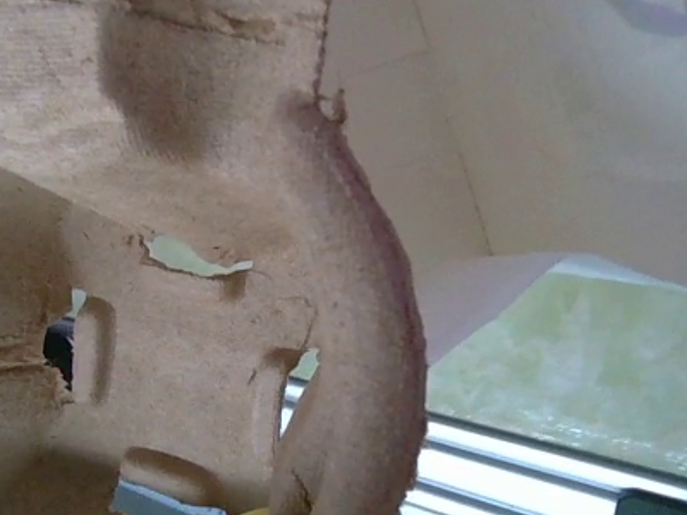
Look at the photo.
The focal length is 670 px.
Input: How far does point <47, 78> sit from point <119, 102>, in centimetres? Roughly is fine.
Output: roughly 1 centimetre
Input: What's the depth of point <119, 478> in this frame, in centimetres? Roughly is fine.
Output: roughly 12 centimetres
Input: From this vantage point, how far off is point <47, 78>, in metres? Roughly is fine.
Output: roughly 0.07 metres
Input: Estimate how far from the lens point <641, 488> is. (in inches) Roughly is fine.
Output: roughly 16 inches
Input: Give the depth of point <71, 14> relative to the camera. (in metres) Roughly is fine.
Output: roughly 0.07 metres
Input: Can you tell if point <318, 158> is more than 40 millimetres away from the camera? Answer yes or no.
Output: yes
